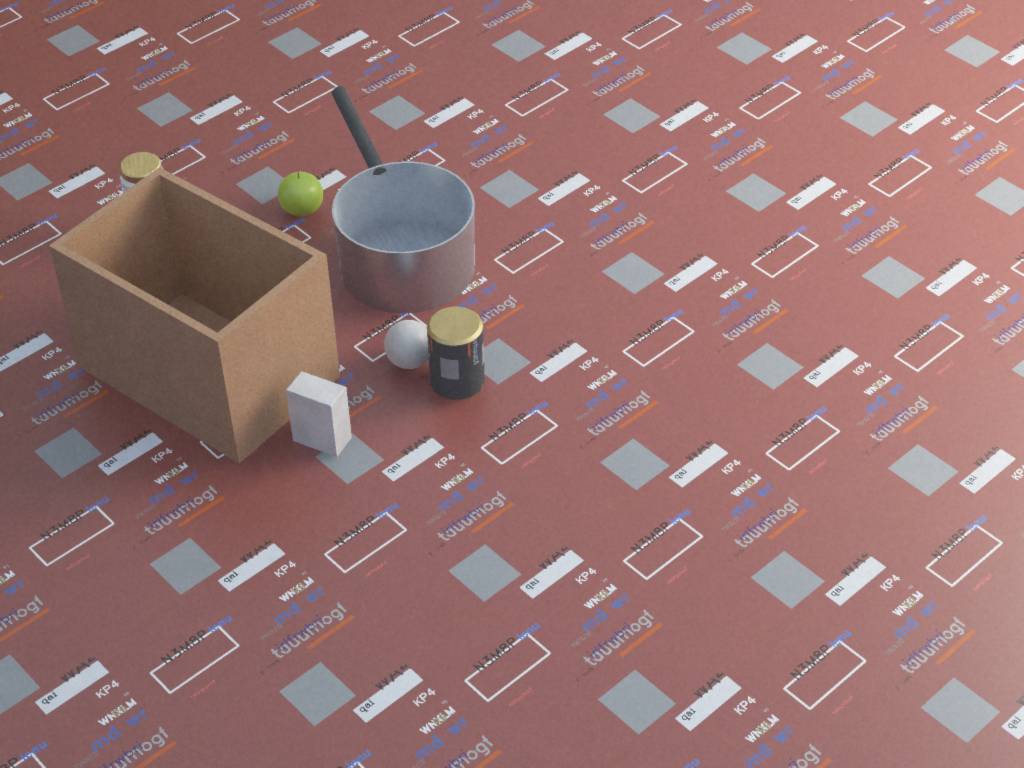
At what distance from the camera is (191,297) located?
104.05 inches

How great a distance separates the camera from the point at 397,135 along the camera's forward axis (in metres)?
2.91

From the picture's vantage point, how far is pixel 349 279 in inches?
103.57

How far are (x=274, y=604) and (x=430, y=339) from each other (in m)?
0.41

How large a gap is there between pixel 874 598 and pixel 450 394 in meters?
0.62

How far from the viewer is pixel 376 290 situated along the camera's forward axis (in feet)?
8.54

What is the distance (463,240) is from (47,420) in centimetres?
61.4

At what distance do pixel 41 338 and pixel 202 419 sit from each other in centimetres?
33.0

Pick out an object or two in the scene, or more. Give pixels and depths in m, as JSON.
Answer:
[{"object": "can", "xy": [456, 353], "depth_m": 2.435}, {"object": "box", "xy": [319, 413], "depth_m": 2.386}]

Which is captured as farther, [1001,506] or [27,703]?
[1001,506]

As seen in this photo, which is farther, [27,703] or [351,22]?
[351,22]

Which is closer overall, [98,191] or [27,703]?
[27,703]

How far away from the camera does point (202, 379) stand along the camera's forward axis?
2.35m

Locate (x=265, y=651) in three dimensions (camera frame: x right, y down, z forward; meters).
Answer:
(-0.293, 0.318, 2.213)

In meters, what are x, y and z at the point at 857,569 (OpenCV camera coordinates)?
(0.424, 0.228, 2.289)

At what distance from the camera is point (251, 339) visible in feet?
7.63

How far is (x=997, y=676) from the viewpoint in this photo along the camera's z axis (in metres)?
2.17

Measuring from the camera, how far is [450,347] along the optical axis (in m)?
2.43
